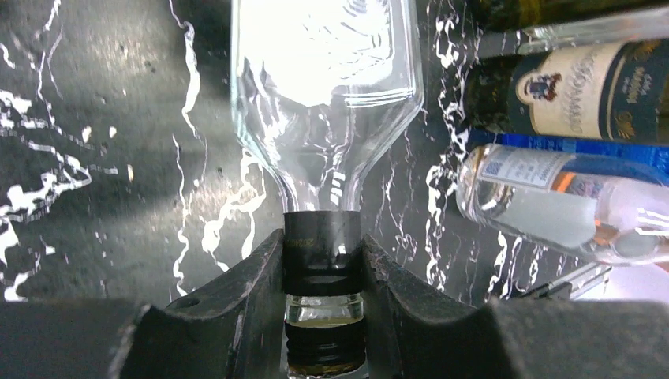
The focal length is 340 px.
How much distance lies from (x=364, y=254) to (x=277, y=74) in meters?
0.07

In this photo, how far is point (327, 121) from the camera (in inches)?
4.76

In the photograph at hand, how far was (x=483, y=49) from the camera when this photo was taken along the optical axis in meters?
0.34

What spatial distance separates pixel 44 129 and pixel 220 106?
0.293ft

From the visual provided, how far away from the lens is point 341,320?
0.381ft

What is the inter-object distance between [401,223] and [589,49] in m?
0.20

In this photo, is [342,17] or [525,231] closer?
[342,17]

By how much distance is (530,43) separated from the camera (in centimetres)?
37.0

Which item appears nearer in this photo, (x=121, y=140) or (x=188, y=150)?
(x=121, y=140)

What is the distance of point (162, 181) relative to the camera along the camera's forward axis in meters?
0.20

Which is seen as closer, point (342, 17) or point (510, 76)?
point (342, 17)

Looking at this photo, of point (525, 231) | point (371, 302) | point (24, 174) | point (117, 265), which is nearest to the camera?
point (371, 302)

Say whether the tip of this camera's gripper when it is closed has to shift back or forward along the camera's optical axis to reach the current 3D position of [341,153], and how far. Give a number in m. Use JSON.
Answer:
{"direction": "back", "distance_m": 0.027}

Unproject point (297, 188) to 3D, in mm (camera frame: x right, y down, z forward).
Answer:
(-11, -2, 124)

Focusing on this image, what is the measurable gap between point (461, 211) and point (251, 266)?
0.32 metres

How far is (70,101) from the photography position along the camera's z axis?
171 millimetres

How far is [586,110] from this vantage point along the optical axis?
9.77 inches

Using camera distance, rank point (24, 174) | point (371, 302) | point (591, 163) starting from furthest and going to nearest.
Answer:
1. point (591, 163)
2. point (24, 174)
3. point (371, 302)

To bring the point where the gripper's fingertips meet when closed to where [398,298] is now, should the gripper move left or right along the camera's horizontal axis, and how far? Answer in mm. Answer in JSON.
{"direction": "right", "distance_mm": 17}

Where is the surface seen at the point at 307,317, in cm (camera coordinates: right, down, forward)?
(-0.7, 4.3, 11.7)

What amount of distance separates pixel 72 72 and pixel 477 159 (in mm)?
335

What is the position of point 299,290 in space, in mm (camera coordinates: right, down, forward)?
(-10, 34, 118)

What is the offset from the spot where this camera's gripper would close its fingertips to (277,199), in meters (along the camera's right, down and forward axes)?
(-0.035, -0.013, 0.099)

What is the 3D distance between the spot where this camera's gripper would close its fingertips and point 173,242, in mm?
117

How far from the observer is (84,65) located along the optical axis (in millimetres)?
171

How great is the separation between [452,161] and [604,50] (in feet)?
0.48

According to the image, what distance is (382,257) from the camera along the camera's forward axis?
0.11 m
